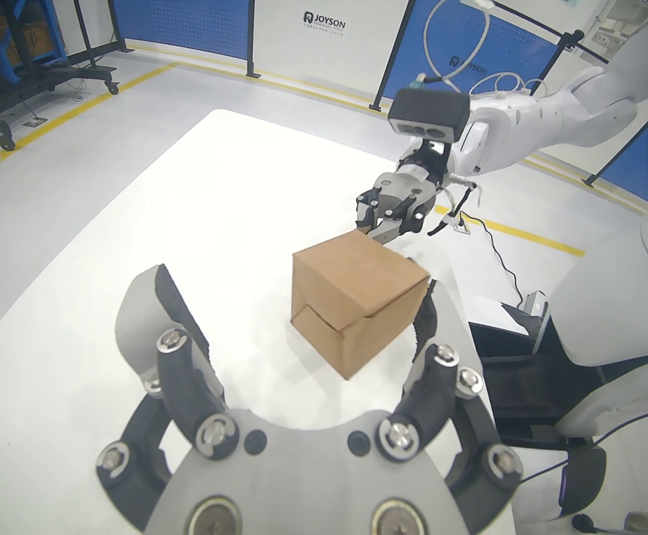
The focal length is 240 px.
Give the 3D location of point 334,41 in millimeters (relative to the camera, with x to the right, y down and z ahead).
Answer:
(245, -2290, 2285)

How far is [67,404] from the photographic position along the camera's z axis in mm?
206

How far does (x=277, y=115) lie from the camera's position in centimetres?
214.0

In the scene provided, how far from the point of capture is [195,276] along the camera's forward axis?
1.058 feet

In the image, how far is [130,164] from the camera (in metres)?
1.353

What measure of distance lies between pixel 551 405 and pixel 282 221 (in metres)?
0.778

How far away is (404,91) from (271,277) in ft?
0.862

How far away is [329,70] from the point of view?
8.211ft

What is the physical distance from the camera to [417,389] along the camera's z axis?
7.3 centimetres

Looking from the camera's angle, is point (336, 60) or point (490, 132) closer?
point (490, 132)

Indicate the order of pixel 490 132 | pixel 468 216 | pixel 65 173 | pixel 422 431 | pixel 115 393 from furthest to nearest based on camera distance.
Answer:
1. pixel 468 216
2. pixel 65 173
3. pixel 490 132
4. pixel 115 393
5. pixel 422 431

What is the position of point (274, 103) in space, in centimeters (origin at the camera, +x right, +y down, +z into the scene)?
(-34.2, -164.2, 230.4)

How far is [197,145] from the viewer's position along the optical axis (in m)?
0.507

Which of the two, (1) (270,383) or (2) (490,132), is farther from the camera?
(2) (490,132)

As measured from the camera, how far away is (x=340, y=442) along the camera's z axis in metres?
0.057

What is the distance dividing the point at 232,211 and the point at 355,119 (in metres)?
2.567

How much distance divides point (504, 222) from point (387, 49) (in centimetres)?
200.4

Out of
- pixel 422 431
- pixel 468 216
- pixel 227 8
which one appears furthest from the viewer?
pixel 227 8

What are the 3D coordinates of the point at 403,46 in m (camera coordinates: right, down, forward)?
(0.911, -2.192, 2.222)

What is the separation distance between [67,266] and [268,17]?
314.2 cm

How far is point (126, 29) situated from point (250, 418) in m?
4.094

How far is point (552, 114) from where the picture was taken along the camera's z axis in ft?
1.077

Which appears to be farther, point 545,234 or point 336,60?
point 336,60
